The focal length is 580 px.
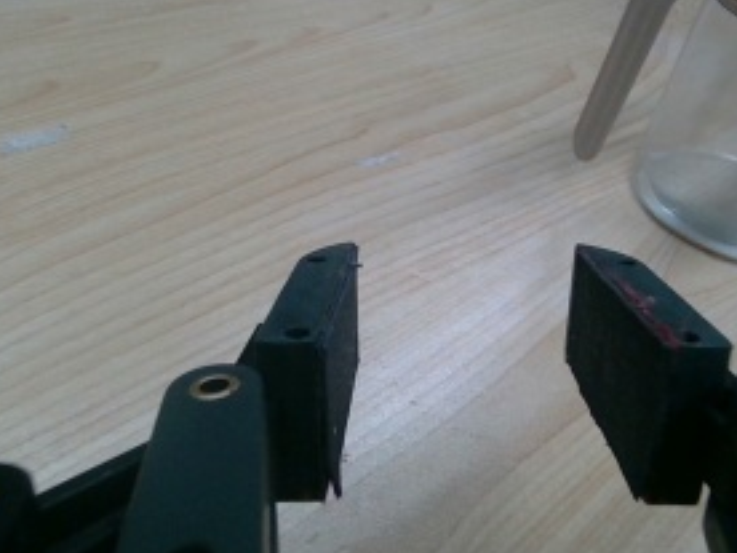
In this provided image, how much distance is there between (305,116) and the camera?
243mm

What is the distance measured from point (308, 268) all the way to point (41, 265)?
117mm

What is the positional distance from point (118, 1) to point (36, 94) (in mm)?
101

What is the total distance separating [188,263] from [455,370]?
3.41 inches

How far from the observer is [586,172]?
23.0 cm

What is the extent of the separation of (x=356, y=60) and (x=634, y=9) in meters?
0.148

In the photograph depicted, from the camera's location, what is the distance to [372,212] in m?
0.203

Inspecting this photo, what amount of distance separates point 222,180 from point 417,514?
134mm

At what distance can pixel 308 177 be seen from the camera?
0.214 m

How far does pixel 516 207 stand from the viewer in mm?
211

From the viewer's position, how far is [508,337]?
6.56 inches

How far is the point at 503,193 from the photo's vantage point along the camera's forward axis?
215 millimetres

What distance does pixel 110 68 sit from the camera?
260mm

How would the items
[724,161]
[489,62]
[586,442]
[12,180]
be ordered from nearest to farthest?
[586,442]
[724,161]
[12,180]
[489,62]

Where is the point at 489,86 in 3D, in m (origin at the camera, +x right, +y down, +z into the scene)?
(0.059, -0.092, 0.275)

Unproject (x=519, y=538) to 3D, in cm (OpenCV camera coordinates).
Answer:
(3.3, 5.8, 12.7)

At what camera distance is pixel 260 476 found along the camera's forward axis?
0.183 ft

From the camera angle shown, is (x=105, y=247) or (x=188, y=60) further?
(x=188, y=60)

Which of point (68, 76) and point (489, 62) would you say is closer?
point (68, 76)

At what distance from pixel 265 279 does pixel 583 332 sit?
0.106m

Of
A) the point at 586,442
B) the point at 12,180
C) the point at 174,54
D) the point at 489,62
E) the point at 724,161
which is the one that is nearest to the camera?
the point at 586,442

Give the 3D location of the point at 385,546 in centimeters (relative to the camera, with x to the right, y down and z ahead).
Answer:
(0.4, 5.7, 12.5)
